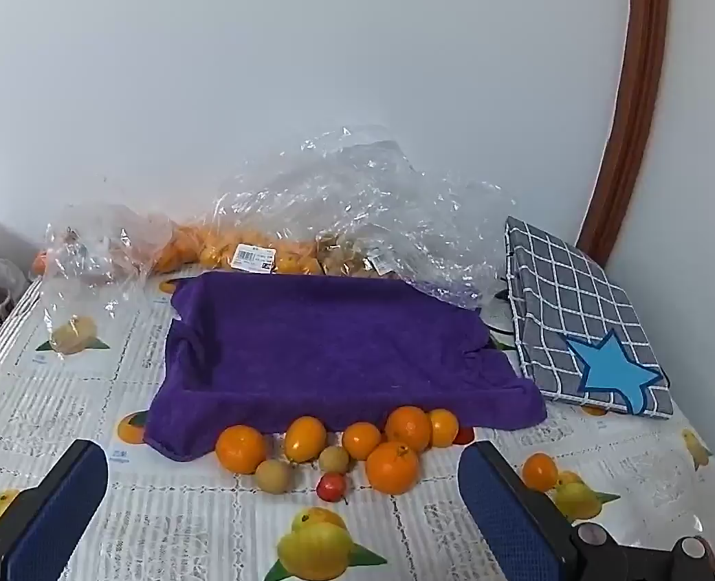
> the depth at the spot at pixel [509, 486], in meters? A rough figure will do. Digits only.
0.08
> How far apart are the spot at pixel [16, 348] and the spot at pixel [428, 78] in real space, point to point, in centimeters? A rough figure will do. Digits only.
66
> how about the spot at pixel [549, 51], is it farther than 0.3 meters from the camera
Yes.
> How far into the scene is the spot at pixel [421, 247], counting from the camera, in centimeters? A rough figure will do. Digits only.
57
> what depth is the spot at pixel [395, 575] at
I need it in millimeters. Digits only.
249
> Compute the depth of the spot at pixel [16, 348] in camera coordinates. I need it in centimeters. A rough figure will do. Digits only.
35
